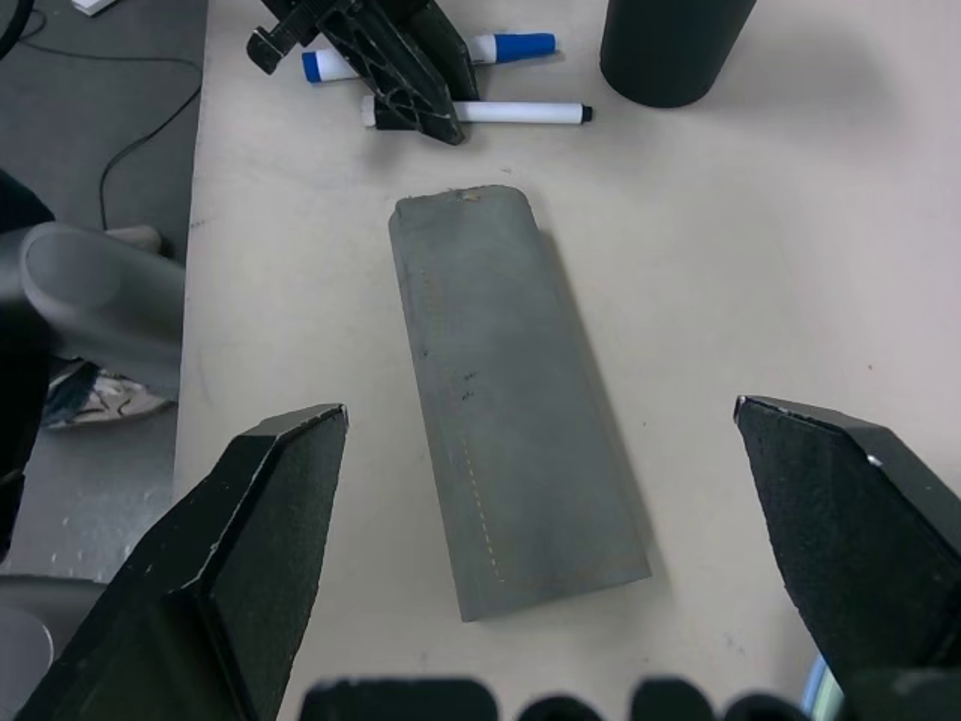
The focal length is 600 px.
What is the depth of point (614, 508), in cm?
19.0
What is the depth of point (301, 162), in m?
0.276
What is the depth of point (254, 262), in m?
0.251
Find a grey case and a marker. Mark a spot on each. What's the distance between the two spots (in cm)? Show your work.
Grey case: pixel (538, 496), depth: about 19.1 cm
Marker: pixel (325, 66), depth: about 29.7 cm
Gap across the image: about 21.5 cm
Depth gap = 29.7 - 19.1 = 10.6 cm
Straight-line distance = sqrt(gap across the image^2 + depth gap^2) = sqrt(21.5^2 + 10.6^2) = 24.0 cm
